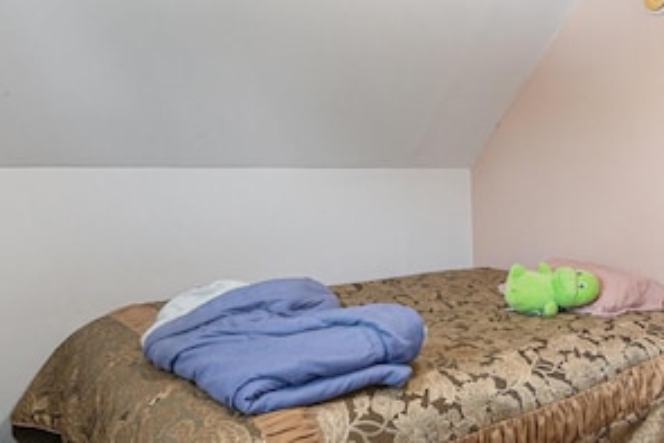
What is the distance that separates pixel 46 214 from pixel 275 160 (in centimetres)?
98

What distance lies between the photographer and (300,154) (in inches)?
131

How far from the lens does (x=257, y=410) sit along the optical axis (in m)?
1.60

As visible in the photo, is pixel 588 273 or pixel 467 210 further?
pixel 467 210

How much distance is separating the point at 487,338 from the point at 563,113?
1.45 metres

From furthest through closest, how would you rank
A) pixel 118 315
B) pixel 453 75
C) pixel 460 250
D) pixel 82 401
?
pixel 460 250, pixel 453 75, pixel 118 315, pixel 82 401

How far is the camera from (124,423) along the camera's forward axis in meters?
1.86

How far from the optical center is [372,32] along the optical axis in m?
2.82

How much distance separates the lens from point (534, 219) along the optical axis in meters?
3.37

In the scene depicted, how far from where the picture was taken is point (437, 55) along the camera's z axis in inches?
120

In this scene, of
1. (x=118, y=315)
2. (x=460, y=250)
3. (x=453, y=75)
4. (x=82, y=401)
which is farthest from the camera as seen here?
(x=460, y=250)

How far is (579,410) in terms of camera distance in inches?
76.1

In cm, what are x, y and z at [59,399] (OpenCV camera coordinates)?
(-89, 58, 253)

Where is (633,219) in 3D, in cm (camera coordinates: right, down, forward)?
(133, -1, 277)

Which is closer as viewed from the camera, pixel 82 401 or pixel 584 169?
pixel 82 401

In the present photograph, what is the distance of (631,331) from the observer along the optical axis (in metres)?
2.22

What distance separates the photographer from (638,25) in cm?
266

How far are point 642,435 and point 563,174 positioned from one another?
143cm

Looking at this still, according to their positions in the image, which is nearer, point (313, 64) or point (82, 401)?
point (82, 401)

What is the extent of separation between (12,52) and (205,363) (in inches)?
54.9

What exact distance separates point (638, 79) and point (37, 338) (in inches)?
107

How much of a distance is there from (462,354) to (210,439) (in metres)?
0.78

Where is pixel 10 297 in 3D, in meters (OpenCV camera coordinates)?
(-1.22, 0.28, 2.92)
